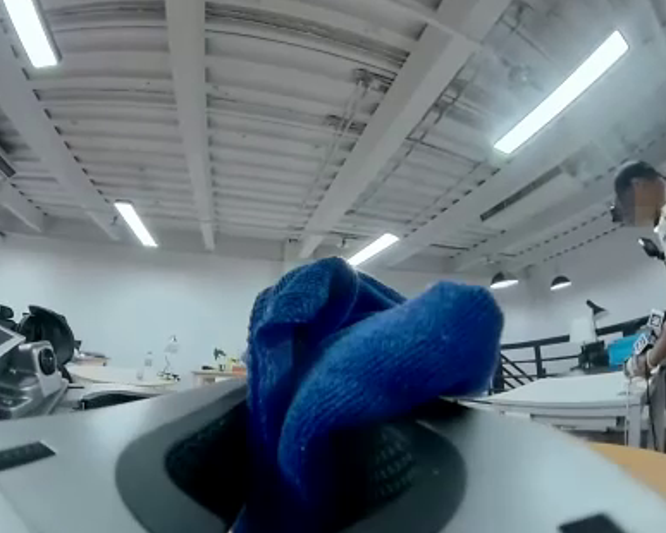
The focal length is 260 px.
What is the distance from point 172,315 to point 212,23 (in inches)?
135.14

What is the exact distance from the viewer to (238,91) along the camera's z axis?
160.7 cm

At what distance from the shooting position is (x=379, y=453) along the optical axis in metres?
0.07

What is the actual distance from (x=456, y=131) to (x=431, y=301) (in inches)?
103.55

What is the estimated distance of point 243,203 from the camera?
307.9 cm

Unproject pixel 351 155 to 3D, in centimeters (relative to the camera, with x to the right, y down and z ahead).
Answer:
(19.3, -103.2, 230.6)

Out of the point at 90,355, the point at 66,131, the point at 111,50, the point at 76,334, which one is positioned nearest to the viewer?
the point at 111,50

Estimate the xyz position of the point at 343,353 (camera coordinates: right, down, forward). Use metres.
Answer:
(0.003, 0.027, 0.080)

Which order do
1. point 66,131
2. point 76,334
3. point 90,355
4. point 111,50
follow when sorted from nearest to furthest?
1. point 111,50
2. point 66,131
3. point 90,355
4. point 76,334

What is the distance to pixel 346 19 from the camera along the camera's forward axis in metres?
1.20

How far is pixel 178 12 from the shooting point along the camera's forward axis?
33.73 inches

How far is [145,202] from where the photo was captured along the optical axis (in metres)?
2.86

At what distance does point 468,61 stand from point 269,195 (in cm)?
238.2

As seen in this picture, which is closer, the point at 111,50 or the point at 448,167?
the point at 111,50

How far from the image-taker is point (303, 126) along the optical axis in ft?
6.57

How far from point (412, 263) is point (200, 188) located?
11.835 ft

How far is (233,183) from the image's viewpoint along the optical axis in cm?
266.2

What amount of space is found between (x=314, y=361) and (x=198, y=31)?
6.149ft

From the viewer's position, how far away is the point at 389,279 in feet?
14.32

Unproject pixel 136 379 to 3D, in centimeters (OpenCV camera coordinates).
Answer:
(-143.6, 88.6, 156.5)

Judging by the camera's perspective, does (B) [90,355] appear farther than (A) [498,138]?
Yes

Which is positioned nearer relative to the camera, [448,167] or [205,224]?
[448,167]

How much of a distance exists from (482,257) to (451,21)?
3.75 metres
